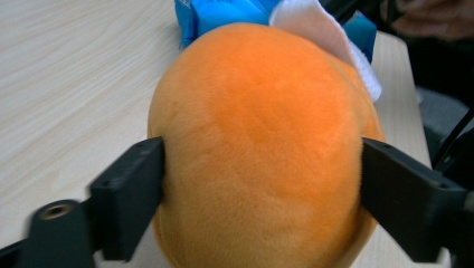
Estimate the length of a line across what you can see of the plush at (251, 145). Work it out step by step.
Physical size ≈ 6.7 cm
Edges: (166, 145), (360, 145)
Apparent size = 360 − 166 = 194 px
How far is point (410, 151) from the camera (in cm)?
22.1
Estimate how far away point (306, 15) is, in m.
0.120
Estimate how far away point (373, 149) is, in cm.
8.0
